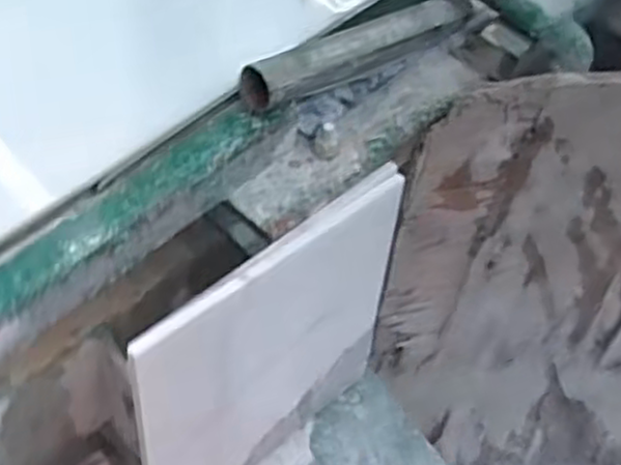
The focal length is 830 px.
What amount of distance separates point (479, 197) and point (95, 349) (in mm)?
402

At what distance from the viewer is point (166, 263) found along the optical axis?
0.762 m

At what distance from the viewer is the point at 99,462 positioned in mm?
830

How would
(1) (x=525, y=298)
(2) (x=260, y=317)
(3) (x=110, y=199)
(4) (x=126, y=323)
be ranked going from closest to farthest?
(3) (x=110, y=199)
(2) (x=260, y=317)
(4) (x=126, y=323)
(1) (x=525, y=298)

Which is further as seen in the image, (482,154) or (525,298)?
(525,298)

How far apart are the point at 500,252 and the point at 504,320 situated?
0.487ft

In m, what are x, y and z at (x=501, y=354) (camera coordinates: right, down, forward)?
(0.246, 0.159, 1.083)

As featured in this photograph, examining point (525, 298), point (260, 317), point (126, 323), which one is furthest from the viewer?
point (525, 298)

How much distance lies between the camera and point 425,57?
81.6 cm

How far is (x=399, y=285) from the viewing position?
930 mm

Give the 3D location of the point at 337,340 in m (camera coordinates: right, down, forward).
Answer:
(0.028, 0.113, 0.865)

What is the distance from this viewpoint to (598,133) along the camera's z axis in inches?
30.68

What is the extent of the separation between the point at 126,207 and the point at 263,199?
0.437 ft

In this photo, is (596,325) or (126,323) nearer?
(126,323)

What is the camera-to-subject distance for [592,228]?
2.942 feet

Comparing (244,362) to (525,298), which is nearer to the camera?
(244,362)

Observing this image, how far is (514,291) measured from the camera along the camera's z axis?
0.960m

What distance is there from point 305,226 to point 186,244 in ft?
0.430

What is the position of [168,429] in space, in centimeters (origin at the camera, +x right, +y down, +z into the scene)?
(-11.8, 16.3, 67.6)

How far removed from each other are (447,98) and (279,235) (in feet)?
0.707

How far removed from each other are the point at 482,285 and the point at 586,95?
10.67 inches

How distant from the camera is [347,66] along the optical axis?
711 mm

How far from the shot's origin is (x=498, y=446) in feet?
4.119
